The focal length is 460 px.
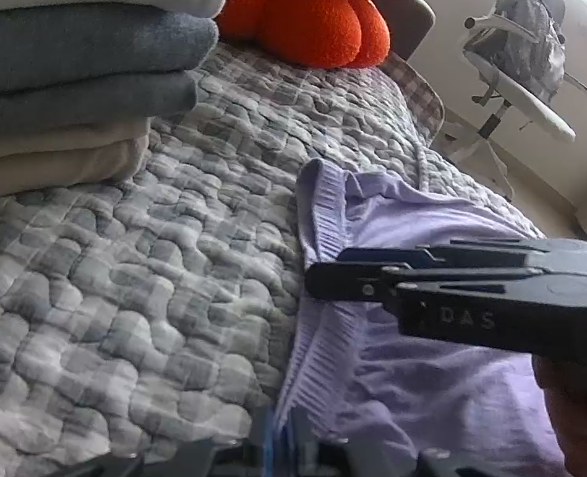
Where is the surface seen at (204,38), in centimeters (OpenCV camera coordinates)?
(-4.2, -9.8, 20.8)

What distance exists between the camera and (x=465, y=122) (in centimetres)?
233.2

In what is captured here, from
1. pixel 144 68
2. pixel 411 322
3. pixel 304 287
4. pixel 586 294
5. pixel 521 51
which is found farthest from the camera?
pixel 521 51

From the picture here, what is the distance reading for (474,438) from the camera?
0.617 feet

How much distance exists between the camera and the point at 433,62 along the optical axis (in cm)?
219.8

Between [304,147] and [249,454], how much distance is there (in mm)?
273

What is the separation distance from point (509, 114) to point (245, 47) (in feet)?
7.267

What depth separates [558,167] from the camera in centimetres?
238.4

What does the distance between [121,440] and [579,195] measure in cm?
295.2

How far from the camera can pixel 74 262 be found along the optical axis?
0.191 metres

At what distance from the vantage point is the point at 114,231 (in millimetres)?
216

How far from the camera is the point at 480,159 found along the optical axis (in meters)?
1.913

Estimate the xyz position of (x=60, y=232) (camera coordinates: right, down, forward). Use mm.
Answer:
(-110, -6, 200)

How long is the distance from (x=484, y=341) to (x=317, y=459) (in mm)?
87

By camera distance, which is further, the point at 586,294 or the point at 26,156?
the point at 26,156

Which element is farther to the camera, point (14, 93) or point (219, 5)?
point (219, 5)

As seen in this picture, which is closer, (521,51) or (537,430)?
(537,430)

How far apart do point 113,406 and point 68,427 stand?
19mm

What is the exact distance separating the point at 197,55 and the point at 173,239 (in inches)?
3.70

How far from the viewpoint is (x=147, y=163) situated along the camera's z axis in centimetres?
27.1

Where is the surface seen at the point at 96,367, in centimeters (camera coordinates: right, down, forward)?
(-7.4, 4.7, 15.9)

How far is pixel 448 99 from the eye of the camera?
7.541ft

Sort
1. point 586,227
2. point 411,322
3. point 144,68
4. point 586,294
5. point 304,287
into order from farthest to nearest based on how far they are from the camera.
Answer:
1. point 586,227
2. point 304,287
3. point 144,68
4. point 411,322
5. point 586,294
